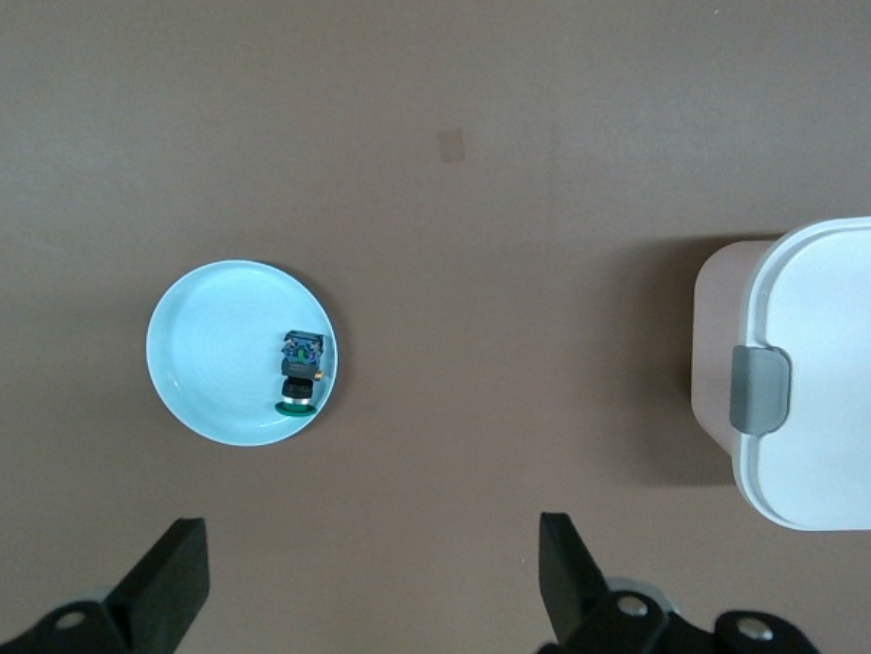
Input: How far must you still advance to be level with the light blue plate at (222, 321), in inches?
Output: 15 in
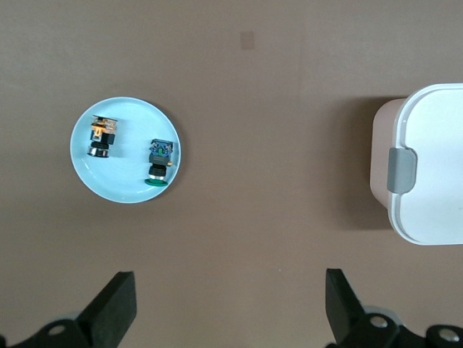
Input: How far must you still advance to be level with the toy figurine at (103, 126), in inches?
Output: 14 in
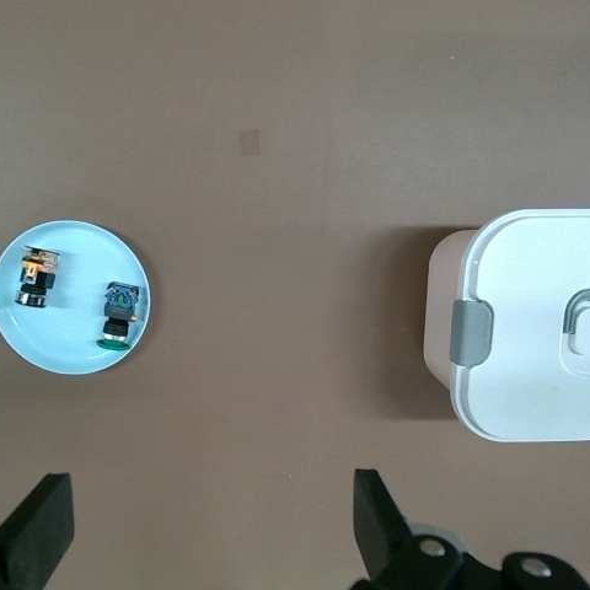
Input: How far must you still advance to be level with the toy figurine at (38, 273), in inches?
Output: 15 in
